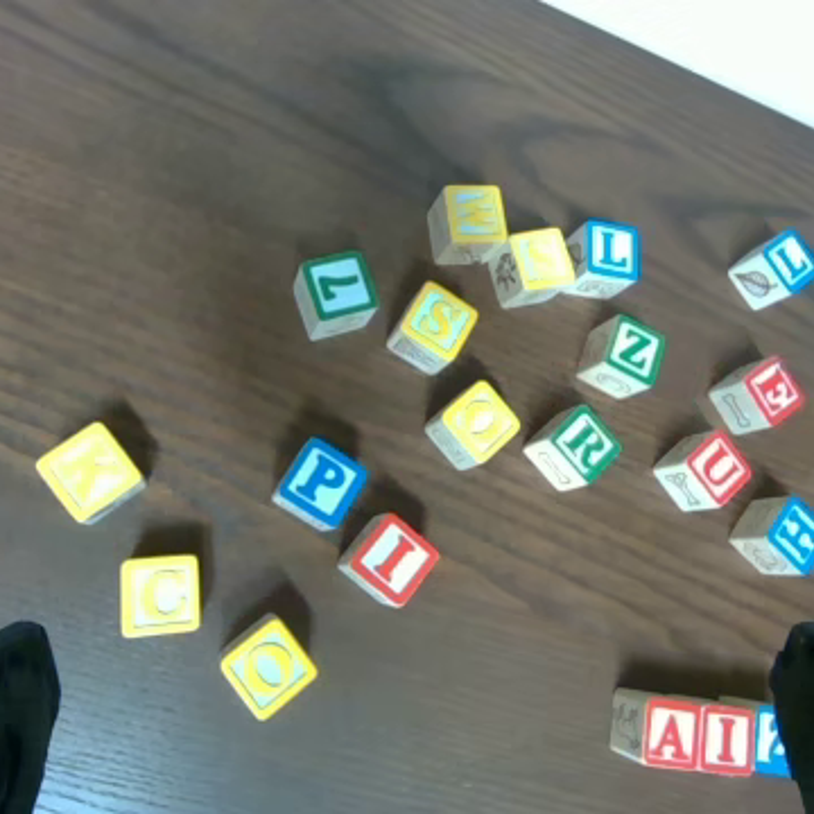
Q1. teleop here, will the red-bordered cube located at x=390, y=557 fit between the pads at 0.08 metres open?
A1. yes

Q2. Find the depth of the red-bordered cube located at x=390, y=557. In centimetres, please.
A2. 32

